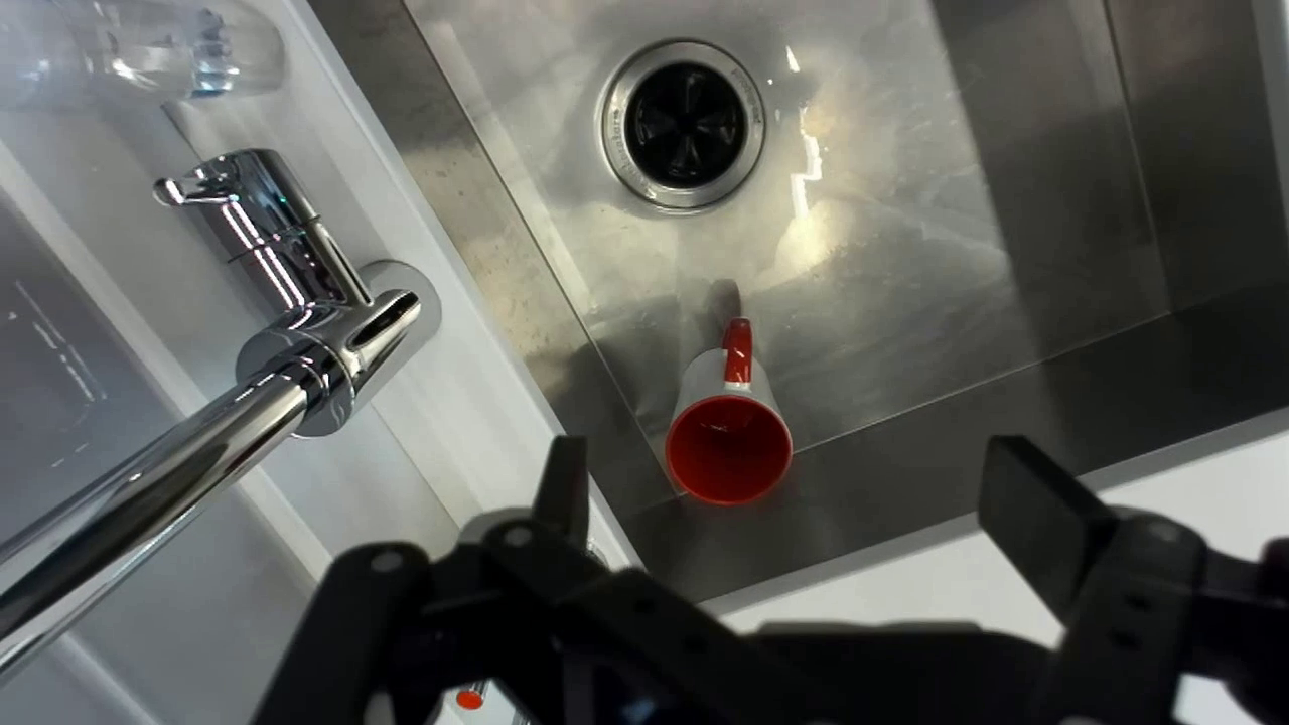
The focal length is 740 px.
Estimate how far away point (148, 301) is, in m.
0.33
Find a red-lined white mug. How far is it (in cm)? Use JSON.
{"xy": [727, 436], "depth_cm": 58.7}
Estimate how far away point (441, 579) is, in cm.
11.2
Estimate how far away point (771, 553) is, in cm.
55.5
